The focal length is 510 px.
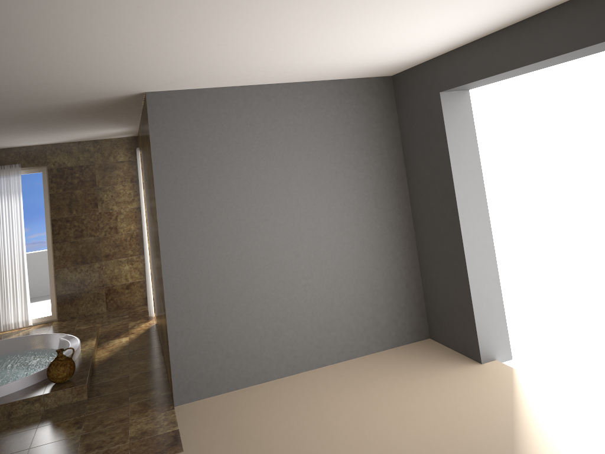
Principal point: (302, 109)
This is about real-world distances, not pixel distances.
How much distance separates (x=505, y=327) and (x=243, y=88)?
2.96 metres

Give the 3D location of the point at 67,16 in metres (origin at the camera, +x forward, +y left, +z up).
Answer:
(2.23, 1.03, 0.41)

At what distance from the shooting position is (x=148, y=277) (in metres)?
6.78

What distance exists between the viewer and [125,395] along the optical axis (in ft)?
14.2

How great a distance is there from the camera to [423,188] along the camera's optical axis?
4.65 m

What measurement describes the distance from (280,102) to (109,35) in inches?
87.2

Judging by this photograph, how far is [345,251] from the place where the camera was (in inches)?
182

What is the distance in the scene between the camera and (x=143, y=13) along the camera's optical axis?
231 centimetres

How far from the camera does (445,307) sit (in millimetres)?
4485

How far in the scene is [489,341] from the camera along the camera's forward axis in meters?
4.11

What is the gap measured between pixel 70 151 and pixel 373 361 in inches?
209

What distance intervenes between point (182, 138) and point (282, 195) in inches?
39.6

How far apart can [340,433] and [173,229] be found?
1914 millimetres

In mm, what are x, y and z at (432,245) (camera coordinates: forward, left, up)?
(4598, -1168, -1220)

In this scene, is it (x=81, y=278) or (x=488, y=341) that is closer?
(x=488, y=341)

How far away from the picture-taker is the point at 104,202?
7.56m

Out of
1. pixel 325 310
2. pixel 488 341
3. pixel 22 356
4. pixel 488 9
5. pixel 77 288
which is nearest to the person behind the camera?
pixel 488 9

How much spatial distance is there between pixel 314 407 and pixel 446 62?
9.19 ft

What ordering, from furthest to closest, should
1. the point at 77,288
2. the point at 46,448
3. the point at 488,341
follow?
the point at 77,288, the point at 488,341, the point at 46,448

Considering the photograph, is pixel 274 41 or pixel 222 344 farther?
pixel 222 344

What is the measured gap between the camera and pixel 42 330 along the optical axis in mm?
6808

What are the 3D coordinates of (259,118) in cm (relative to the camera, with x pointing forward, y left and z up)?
(454, 39, -8)
